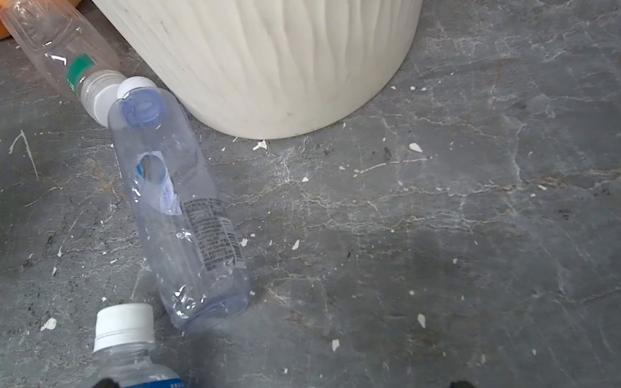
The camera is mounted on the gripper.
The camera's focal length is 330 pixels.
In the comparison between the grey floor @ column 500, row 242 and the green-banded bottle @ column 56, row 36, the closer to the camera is the grey floor.
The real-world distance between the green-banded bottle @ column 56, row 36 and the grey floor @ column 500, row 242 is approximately 36.2 cm.
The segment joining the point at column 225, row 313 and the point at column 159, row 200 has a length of 7.9 cm.
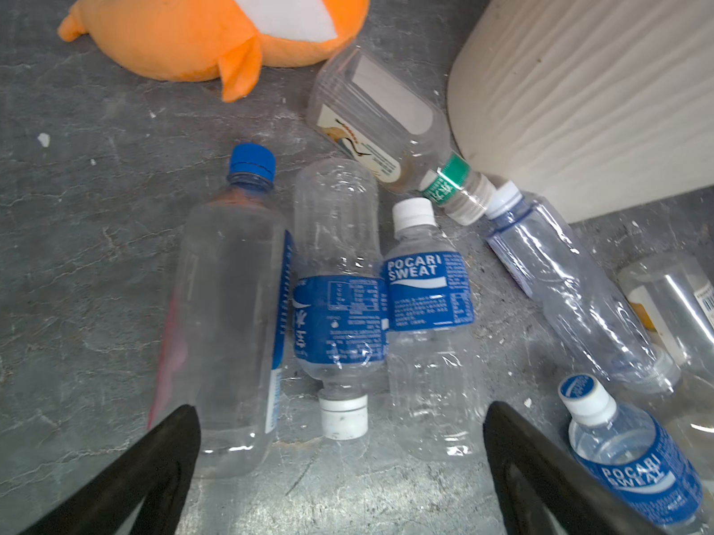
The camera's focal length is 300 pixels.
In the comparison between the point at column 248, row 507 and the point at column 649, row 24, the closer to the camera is the point at column 649, row 24.
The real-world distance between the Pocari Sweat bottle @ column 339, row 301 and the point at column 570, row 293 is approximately 19.7 cm.
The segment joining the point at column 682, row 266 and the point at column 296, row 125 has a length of 36.5 cm.
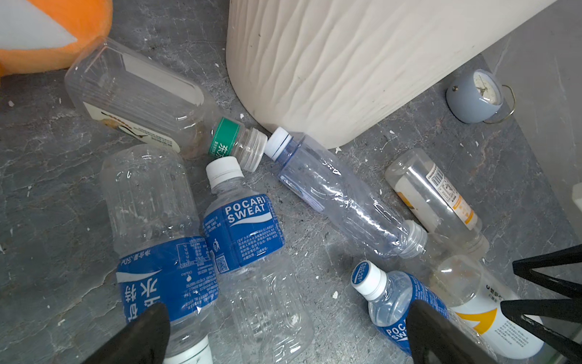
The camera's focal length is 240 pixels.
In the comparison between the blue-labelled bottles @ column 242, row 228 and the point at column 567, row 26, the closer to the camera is the blue-labelled bottles @ column 242, row 228.
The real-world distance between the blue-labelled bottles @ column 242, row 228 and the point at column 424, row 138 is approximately 35.5 cm.
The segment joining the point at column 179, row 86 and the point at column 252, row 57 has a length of 7.2 cm.
